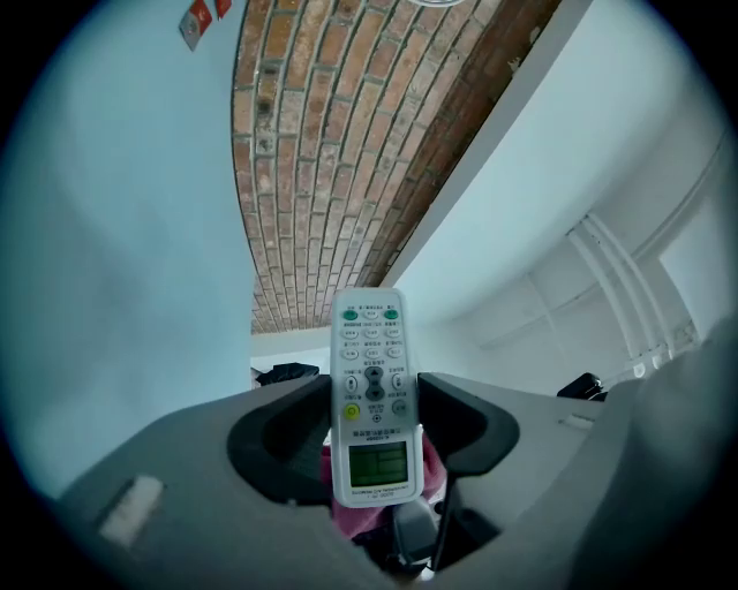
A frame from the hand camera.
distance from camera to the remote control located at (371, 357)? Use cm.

It's about 8.7 centimeters away.

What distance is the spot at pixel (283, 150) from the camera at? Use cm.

It's roughly 35.6 centimeters from the lens.

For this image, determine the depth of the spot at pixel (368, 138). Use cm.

Around 39.3 centimeters.

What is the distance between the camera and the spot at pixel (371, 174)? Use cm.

Depth: 49.5 centimeters.

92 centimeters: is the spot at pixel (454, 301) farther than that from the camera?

Yes.

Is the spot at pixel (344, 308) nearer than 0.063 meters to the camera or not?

No.

